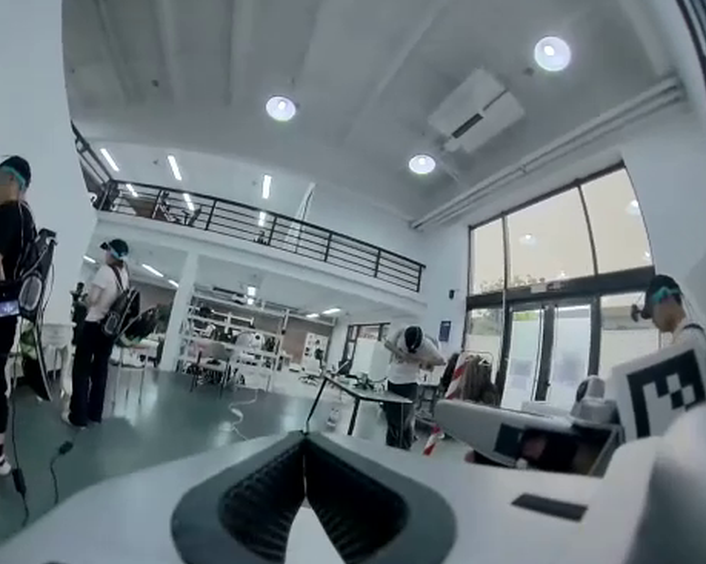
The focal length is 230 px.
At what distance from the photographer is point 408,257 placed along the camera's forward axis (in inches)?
236.29

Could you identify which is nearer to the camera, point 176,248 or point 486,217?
point 176,248

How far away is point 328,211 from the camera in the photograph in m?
5.717

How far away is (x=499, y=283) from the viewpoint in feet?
14.028

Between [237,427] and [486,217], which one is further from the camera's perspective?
[486,217]

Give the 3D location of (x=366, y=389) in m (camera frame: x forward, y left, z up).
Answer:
(2.328, -0.178, -1.137)

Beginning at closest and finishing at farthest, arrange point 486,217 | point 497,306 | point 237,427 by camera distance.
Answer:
point 237,427 < point 497,306 < point 486,217

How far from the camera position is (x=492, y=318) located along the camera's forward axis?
165.51 inches

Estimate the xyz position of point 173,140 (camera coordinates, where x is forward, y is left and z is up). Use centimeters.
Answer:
(404.9, 393.8, 351.5)

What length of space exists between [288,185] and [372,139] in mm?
2701

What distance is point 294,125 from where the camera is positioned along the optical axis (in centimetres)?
491.2

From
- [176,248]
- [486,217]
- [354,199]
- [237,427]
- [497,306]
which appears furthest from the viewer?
[354,199]

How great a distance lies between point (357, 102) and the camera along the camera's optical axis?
434.1cm

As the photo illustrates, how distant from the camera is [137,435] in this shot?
3.737ft

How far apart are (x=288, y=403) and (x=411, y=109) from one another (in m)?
6.070

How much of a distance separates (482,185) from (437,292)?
2.407 m

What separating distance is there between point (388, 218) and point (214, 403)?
5608mm

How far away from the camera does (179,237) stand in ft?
12.048

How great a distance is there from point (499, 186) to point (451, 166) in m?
1.117

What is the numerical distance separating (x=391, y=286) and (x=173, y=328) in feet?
14.824

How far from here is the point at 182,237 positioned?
12.100ft

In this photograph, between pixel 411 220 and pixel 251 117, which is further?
pixel 411 220

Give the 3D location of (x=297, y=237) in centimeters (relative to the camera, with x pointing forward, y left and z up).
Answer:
(493.7, 117.4, 98.9)
